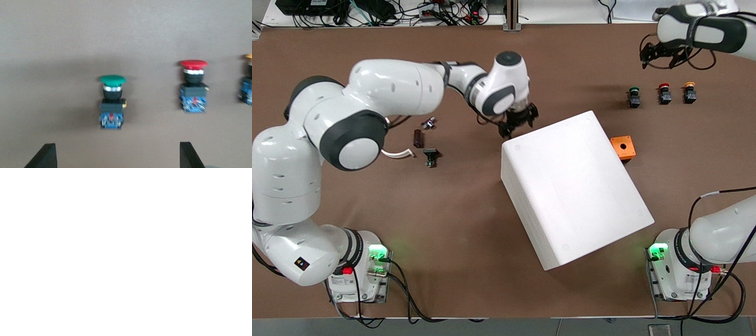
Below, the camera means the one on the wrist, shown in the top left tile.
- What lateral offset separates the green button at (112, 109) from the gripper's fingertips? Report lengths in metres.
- Roughly 0.016 m left for the green button at (112, 109).
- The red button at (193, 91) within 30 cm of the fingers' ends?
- yep
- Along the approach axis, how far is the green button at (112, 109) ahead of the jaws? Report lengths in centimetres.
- Still 14.7 cm.
